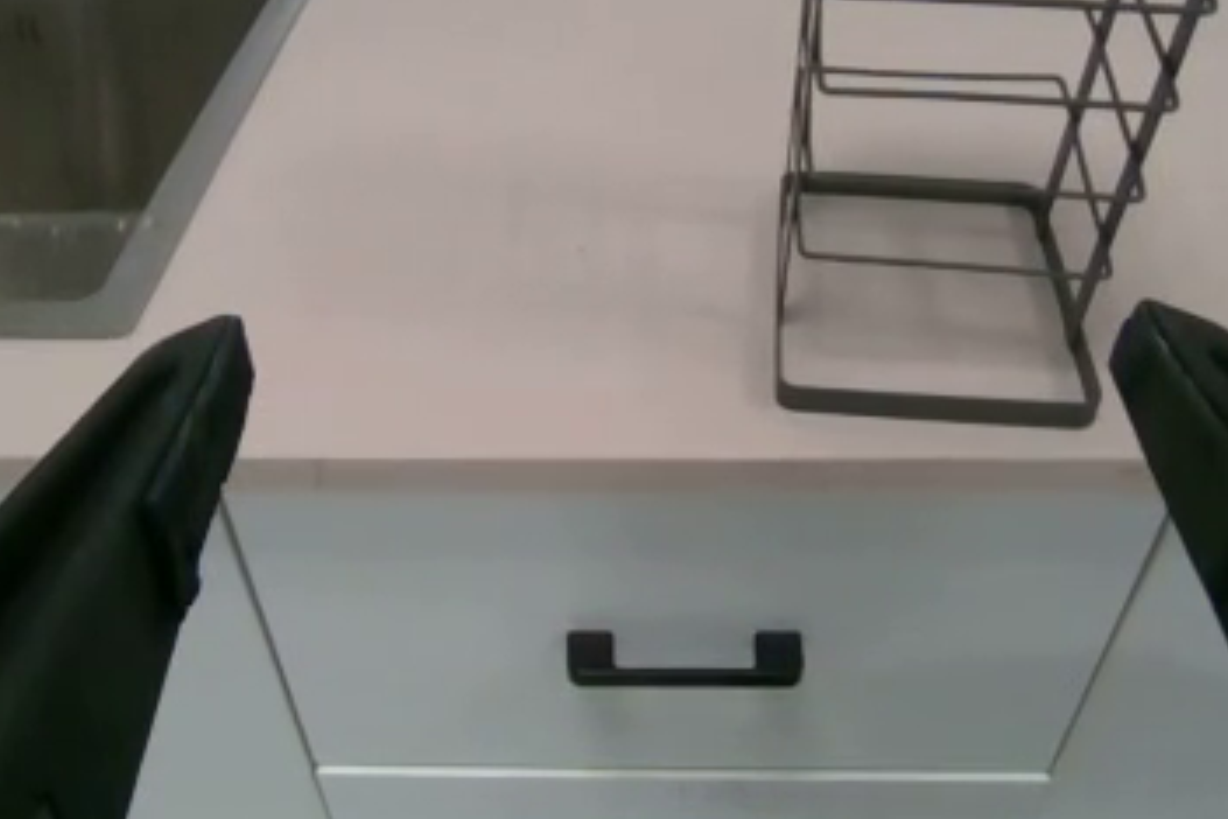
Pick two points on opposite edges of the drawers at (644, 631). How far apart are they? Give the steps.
Actual span ≈ 36.4 cm
Endpoints: (271, 631), (1107, 631)
Apparent span = 1107 − 271 = 836 px
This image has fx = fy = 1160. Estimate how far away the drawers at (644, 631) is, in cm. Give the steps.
Depth = focal length × actual span ÷ apparent span = 1160 × 36.4 ÷ 836 = 50.5 cm
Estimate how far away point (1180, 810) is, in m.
0.602
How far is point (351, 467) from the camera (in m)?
0.416
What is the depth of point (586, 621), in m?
0.496
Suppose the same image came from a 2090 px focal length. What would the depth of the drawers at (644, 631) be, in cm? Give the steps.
Depth = focal length × actual span ÷ apparent span = 2090 × 36.4 ÷ 836 = 91.0 cm
